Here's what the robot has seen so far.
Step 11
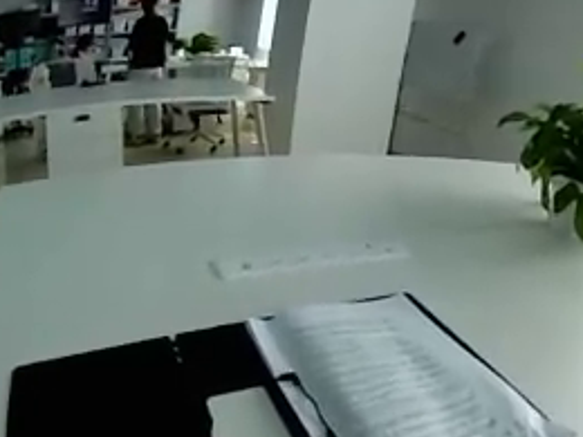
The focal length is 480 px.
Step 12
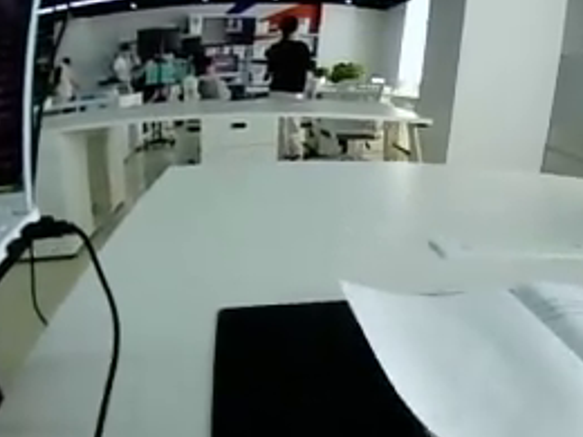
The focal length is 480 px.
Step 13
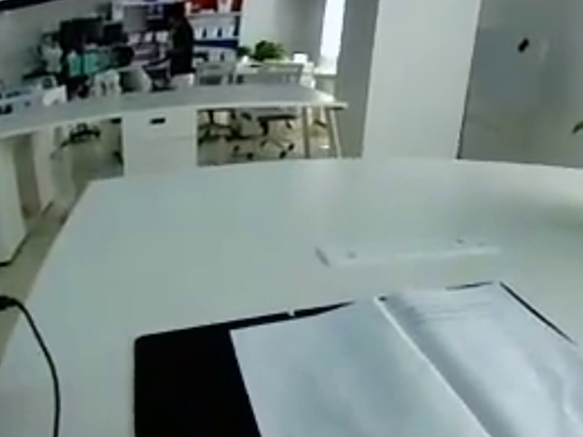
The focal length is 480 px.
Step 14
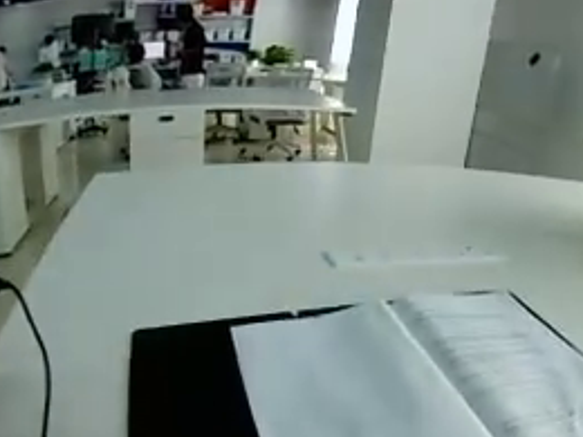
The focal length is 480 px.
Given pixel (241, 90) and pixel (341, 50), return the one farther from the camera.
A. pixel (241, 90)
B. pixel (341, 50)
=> B
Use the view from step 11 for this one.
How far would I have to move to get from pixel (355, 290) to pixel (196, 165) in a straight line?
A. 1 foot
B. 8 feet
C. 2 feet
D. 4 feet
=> C
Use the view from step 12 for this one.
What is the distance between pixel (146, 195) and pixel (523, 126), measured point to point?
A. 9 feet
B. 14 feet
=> A
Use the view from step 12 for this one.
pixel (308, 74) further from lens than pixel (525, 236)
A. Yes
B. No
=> A
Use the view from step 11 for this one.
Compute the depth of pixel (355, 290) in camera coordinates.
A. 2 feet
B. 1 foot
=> A
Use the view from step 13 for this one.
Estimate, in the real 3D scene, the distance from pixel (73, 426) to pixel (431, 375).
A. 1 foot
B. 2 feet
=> A
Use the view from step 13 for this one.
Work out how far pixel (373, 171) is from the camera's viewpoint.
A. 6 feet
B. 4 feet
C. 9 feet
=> B
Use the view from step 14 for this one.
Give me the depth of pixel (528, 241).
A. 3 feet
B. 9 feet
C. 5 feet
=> A
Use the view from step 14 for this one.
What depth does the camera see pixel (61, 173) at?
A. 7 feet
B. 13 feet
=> B
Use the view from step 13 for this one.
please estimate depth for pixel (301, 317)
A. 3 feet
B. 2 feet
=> B
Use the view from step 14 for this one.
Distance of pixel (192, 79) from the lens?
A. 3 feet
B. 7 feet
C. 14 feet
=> C
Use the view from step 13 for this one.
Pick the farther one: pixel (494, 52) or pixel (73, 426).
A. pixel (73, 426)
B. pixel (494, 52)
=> B
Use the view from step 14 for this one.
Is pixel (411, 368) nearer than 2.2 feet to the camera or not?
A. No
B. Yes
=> B
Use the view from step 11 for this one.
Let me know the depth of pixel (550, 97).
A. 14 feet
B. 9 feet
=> B
